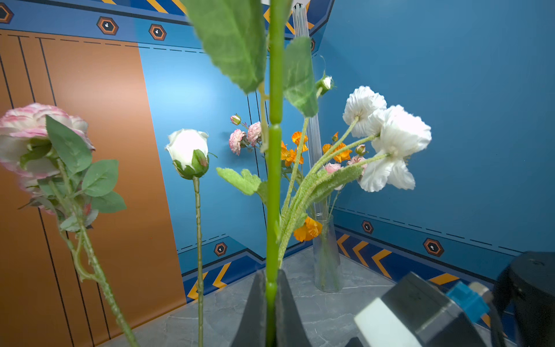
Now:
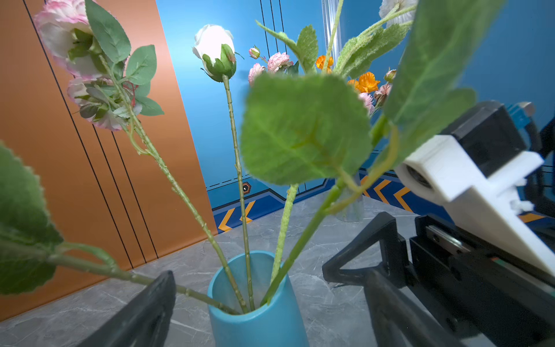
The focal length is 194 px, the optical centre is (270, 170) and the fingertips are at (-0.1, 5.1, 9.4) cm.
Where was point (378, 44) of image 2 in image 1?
[338, 180]
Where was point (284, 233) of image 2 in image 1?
out of view
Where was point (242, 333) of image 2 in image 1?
out of view
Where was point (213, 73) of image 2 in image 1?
[183, 174]
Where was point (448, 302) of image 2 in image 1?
out of view
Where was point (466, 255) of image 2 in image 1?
out of view
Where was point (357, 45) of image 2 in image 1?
[318, 181]
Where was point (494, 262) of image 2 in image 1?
out of view
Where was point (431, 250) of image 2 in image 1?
out of view
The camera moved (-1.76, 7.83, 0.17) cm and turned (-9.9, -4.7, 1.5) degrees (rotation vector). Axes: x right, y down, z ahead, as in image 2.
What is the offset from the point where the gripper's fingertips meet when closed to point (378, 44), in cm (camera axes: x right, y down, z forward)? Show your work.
Same point in image 1: (338, 180)
Lens distortion: small, but non-square pixels can throw off triangulation
Estimated depth ≈ 16.8 cm
Right of the camera ≈ 9.4 cm
Down from the camera ≈ -10.1 cm
Offset = (right, down, depth) - fingertips = (9.4, -10.1, 16.8) - (-0.1, 5.1, 9.4) = (9.5, -15.2, 7.4) cm
Between the fingers? no
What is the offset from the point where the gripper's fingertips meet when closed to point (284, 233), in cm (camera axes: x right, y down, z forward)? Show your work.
Same point in image 1: out of view, so can't triangulate
Estimated depth ≈ 17.2 cm
Right of the camera ≈ 1.2 cm
Down from the camera ≈ 5.3 cm
Offset = (right, down, depth) - fingertips = (1.2, 5.3, 17.2) - (-0.1, 5.1, 9.4) = (1.3, 0.2, 7.8) cm
Between the fingers? no
